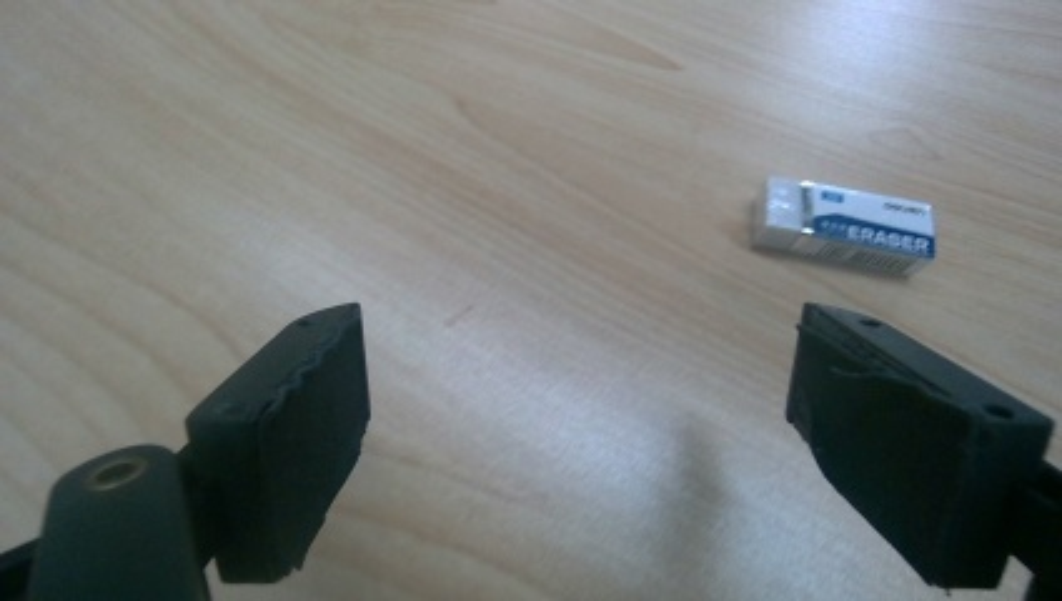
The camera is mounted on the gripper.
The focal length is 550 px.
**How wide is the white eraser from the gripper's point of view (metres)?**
0.019 meters

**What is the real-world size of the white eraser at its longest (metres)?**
0.044 meters

